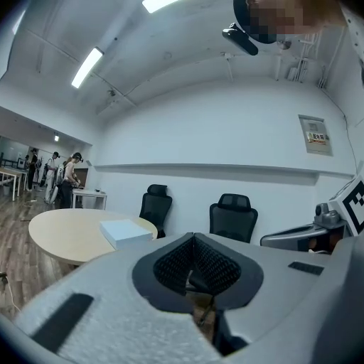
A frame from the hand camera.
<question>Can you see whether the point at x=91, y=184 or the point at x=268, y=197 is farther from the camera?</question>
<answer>The point at x=91, y=184</answer>
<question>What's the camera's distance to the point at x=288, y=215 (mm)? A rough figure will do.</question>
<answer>Approximately 817 mm</answer>
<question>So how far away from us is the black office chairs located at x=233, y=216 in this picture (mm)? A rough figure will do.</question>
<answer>Approximately 1000 mm</answer>
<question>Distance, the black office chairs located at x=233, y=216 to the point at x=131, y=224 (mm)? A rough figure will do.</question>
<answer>Approximately 939 mm</answer>
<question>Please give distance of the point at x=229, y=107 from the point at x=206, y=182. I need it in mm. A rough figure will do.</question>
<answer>Approximately 1094 mm</answer>
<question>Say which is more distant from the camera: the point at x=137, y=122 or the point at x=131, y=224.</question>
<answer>The point at x=137, y=122</answer>
